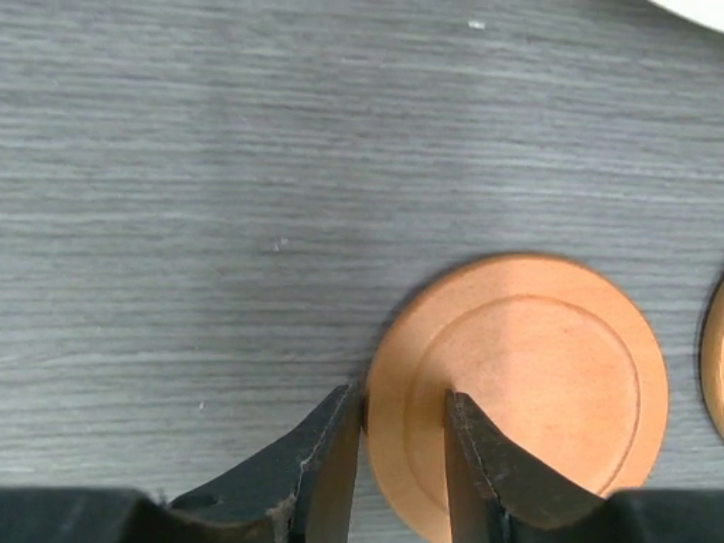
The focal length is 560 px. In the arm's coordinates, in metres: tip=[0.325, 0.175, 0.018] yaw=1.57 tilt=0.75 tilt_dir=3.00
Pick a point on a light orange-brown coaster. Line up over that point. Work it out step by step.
Light orange-brown coaster: at (530, 333)
Going straight down, the gripper lands at: (399, 405)
Error right in the picture ≈ 0.036 m
Error up in the picture ≈ 0.019 m
Picture right, in the arm's axes = (cos(yaw), sin(yaw)) = (cos(1.57), sin(1.57)) = (0.001, 1.000)
Picture up, in the arm's axes = (-sin(yaw), cos(yaw)) = (-1.000, 0.001)
Move = error right × picture right + error up × picture up = 0.036 × (0.001, 1.000) + 0.019 × (-1.000, 0.001) = (-0.019, 0.036) m
Target = tip + move = (0.325, 0.175) + (-0.019, 0.036) = (0.306, 0.211) m
Distance to move = √((-0.019)² + 0.036²) = 0.041 m
Lined up before the move (within 0.02 m)? 0.041 ≥ 0.02, so no
